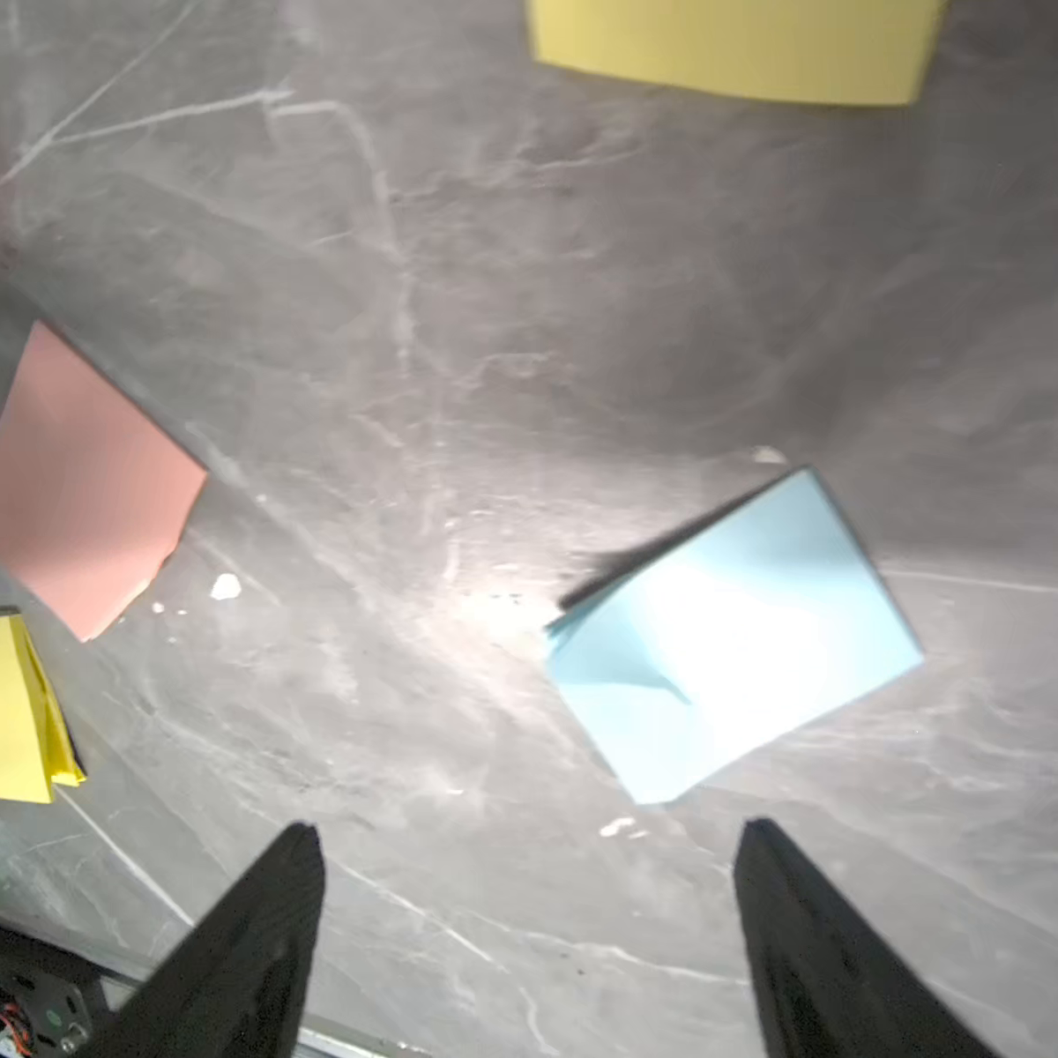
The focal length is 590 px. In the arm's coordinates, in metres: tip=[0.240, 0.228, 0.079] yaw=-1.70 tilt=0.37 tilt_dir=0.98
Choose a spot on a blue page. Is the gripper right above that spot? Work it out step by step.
Blue page: at (756, 626)
Going straight down, the gripper lands at: (601, 641)
Offset right in the picture ~ 0.038 m
Offset up in the picture ~ 0.011 m
Picture right, in the arm's axes = (cos(yaw), sin(yaw)) = (cos(-1.70), sin(-1.70)) = (-0.129, -0.992)
Picture up, in the arm's axes = (-sin(yaw), cos(yaw)) = (0.992, -0.129)
Move = offset right * picture right + offset up * picture up = 0.038 * (-0.129, -0.992) + 0.011 * (0.992, -0.129) = (0.006, -0.039) m
Goal = tip + move = (0.240, 0.228) + (0.006, -0.039) = (0.246, 0.189) m
Distance to move = sqrt(0.006**2 + (-0.039)**2) = 0.039 m
Lined up (within 0.02 m)? 0.039 >= 0.02, so no
